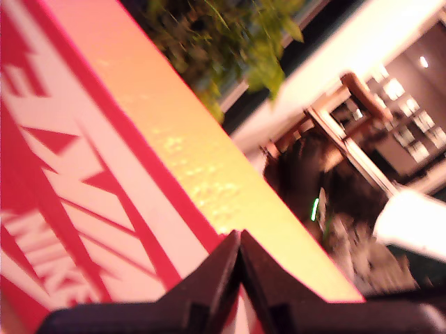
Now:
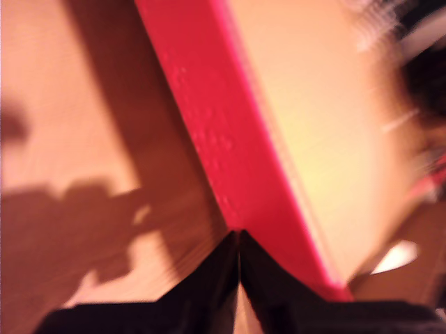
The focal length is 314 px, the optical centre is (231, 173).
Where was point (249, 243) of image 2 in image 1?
on the gripper
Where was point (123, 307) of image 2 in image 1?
on the gripper
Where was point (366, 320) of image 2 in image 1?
on the gripper
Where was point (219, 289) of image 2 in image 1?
on the gripper
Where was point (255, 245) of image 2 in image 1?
on the gripper
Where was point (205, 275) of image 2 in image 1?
on the gripper
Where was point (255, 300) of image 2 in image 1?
on the gripper
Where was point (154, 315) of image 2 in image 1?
on the gripper
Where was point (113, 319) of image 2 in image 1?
on the gripper
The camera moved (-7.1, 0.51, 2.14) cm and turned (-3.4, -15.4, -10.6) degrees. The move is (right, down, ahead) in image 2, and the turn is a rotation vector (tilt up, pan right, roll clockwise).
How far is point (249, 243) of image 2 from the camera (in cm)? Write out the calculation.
In image 1: it moves with the camera, so can't triangulate
Depth ~ 11.5 cm
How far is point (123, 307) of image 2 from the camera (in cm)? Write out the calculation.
In image 1: it moves with the camera, so can't triangulate
Depth ~ 5.8 cm
